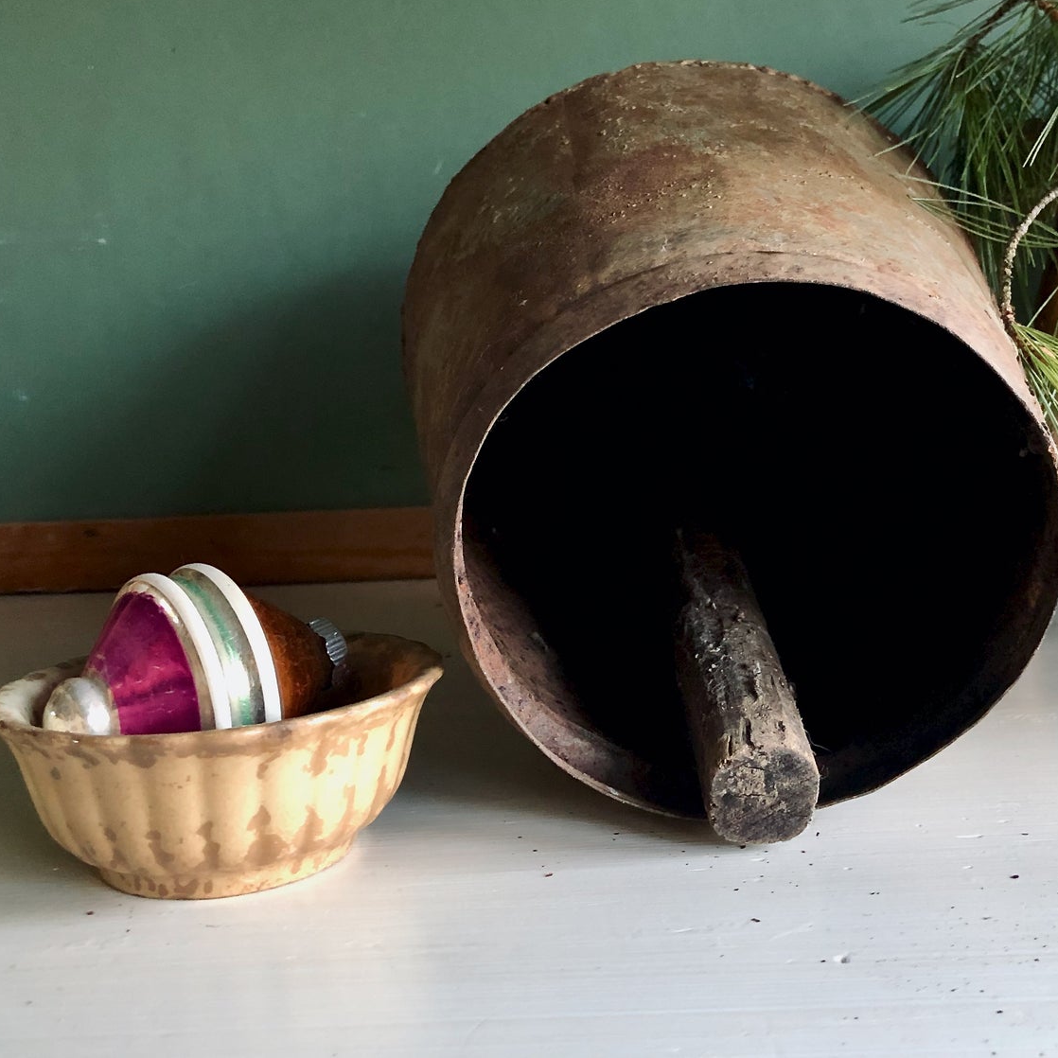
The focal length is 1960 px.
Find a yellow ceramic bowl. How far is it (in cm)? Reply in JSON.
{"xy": [220, 782], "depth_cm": 46.0}
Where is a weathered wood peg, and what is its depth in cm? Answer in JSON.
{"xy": [739, 703], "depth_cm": 49.5}
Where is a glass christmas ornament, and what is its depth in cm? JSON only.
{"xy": [195, 661], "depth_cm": 47.6}
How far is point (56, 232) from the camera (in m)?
0.71
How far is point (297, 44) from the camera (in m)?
0.70
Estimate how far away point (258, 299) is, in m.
0.72
